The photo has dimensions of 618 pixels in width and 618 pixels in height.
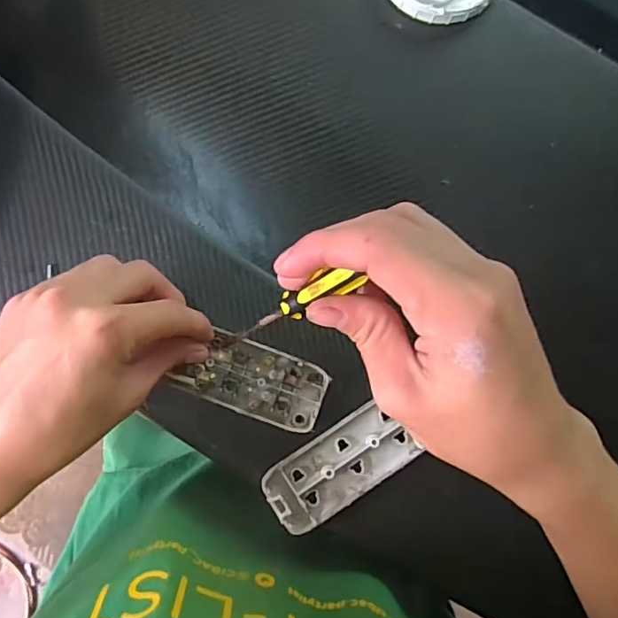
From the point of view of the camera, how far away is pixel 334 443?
0.334 m

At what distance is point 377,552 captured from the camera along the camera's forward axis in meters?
0.362

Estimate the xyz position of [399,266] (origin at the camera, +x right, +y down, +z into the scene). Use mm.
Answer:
(32, -15, 194)

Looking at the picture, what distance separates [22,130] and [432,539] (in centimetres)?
38.7

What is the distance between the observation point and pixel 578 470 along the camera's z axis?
232mm

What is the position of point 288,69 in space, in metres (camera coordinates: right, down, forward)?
(-0.017, -0.180, 0.386)

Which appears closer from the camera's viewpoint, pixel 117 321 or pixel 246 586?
pixel 117 321

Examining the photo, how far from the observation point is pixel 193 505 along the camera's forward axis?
353 millimetres

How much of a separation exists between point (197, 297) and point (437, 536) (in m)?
0.224

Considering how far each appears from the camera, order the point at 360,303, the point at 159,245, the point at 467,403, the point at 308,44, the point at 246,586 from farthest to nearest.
1. the point at 308,44
2. the point at 159,245
3. the point at 246,586
4. the point at 360,303
5. the point at 467,403

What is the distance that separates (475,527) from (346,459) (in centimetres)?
9.6

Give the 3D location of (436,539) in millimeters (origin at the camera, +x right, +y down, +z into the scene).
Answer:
(82, 153, 355)

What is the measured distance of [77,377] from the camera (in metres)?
0.229

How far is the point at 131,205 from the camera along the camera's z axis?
335 mm

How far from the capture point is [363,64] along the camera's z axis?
385mm

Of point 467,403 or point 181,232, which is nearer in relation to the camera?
point 467,403

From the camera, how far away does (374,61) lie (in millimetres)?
384

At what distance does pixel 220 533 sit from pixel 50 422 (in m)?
0.165

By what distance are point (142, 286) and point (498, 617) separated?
30.3 centimetres

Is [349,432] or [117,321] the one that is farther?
[349,432]

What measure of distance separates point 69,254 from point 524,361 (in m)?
0.273

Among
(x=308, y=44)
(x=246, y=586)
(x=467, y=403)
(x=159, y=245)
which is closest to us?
(x=467, y=403)

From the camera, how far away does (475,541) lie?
348 millimetres
